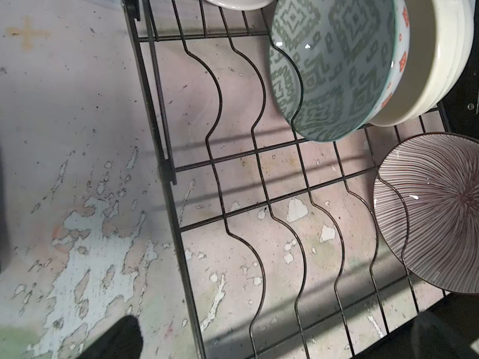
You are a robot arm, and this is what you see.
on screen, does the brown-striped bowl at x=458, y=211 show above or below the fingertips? above
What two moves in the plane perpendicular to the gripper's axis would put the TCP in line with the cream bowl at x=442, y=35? right 104 millimeters / up 77 millimeters
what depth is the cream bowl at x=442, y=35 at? about 168 millimeters
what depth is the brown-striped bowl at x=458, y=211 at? about 237 millimeters
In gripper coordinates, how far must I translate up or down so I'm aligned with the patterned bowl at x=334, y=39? up 70 millimeters
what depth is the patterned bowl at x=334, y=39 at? about 232 millimeters
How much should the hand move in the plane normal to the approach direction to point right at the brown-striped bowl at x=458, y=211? right 160 millimeters / down 52 millimeters
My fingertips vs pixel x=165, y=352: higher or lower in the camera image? higher
